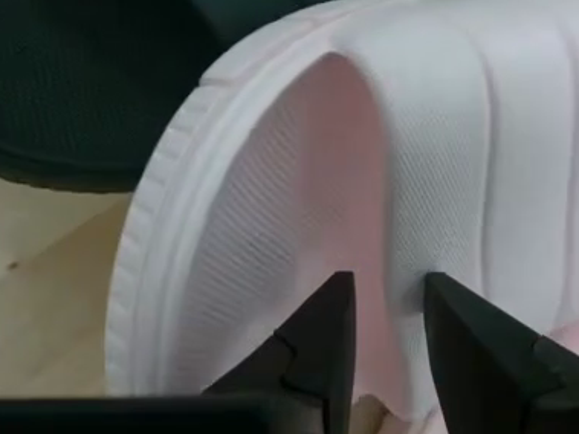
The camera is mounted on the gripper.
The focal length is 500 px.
Question: Teleop check: in the wrist view, should I jog up or down to line up with the pink slide at (405,139), and how far? Answer in a sentence.
Answer: Viewed through the wrist-mounted camera, the pink slide at (405,139) is displaced vertically from the gripper's boresight by 1.4 inches up.

